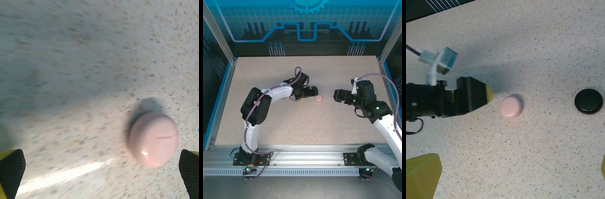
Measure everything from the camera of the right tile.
Is the pink case at column 511, row 106 on the gripper's right or left side? Use a full sentence.
To center on the pink case at column 511, row 106, the arm must translate left.

what depth is the pink case at column 511, row 106 at
Use a full sentence.
From where the picture was taken, the pink case at column 511, row 106 is about 34.7 centimetres away.

How far in front of the tool tip does the closed black case at column 588, row 101 sit along the approach axis, ignoring sideways offset? Use a full sentence.
The forward offset of the closed black case at column 588, row 101 from the gripper's fingertips along the approach axis is 19.5 centimetres.

How far do the fingertips need to slide left or right to match up with the closed black case at column 588, row 101? Use a full sentence.
To line the gripper up with the closed black case at column 588, row 101, it needs to move 12.5 centimetres right.

